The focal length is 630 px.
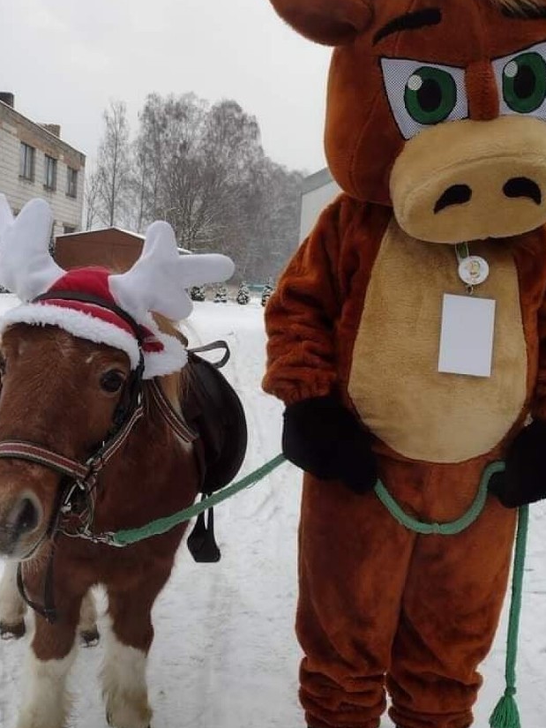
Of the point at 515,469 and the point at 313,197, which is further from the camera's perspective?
the point at 313,197

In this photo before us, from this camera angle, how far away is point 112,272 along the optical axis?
233 centimetres

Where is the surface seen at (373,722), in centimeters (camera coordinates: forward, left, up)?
(191, -30, -107)

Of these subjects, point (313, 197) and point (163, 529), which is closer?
point (163, 529)

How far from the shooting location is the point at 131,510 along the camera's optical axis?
1.87 m

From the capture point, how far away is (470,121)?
1.50 meters

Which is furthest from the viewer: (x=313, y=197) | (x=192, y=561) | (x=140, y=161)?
(x=140, y=161)

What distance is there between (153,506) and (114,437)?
42 centimetres

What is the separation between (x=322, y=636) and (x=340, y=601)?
144 millimetres

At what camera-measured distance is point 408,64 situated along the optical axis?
1.52m

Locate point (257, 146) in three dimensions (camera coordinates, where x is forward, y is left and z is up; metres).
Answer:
(39.00, 1.00, 13.48)

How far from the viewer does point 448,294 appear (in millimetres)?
1647

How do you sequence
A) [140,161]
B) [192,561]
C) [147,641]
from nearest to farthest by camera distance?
[147,641], [192,561], [140,161]

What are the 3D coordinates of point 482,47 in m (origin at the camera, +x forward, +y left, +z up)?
(1.49, -0.49, 0.75)

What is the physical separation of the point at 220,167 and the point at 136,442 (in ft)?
113

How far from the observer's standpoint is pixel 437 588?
1837mm

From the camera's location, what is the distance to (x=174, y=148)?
122ft

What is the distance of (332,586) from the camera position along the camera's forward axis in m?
1.83

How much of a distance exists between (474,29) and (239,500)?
3601 mm

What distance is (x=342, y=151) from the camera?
64.3 inches

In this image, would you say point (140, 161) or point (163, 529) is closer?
point (163, 529)

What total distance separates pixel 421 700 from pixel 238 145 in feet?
127

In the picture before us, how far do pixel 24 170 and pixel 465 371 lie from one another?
30.6 metres
